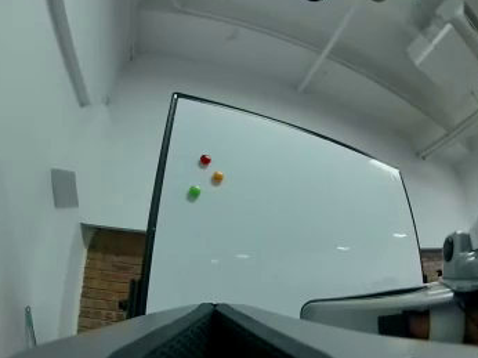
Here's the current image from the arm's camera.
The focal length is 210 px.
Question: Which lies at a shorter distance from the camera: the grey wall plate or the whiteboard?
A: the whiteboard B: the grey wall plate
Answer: A

